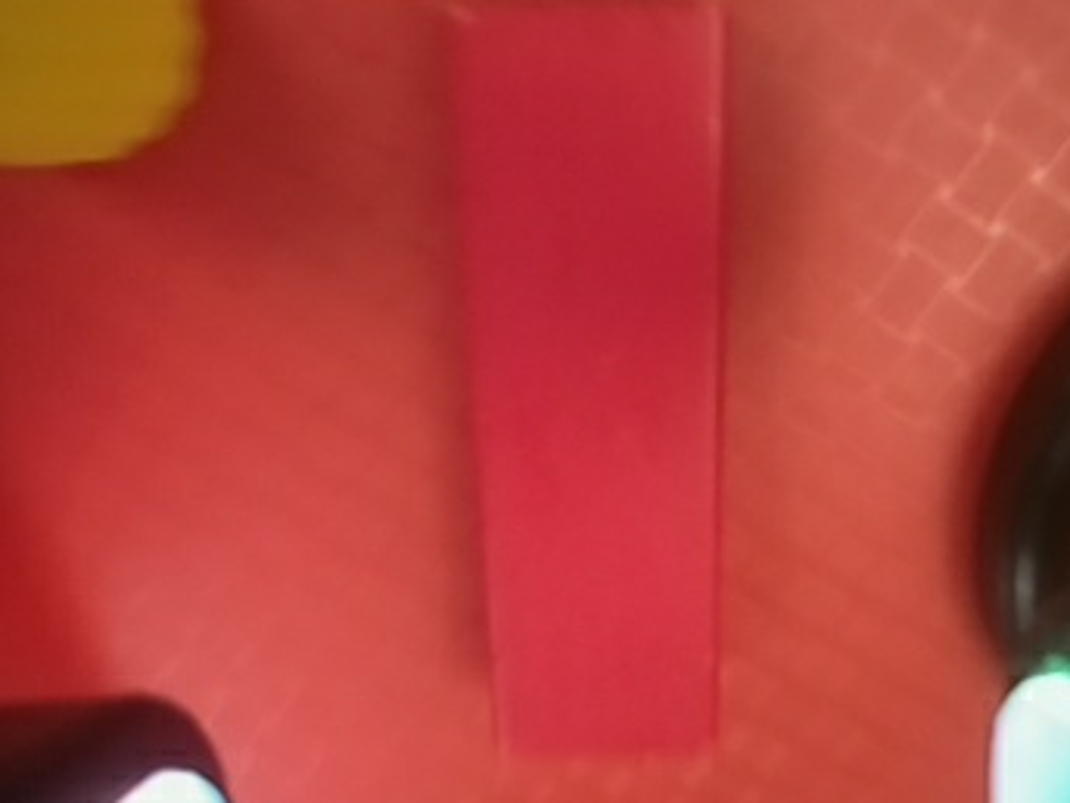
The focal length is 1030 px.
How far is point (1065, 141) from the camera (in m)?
0.122
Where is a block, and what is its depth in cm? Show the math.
Location: (592, 381)
Endpoints: (587, 1), (587, 754)
Apparent size = 754 - 1 = 753 px
True size: about 8.8 cm
Depth = focal length * true size / apparent size = 1030 * 8.8 / 753 = 12.0 cm
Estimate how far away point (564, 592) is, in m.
0.120
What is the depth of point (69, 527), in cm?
13.5
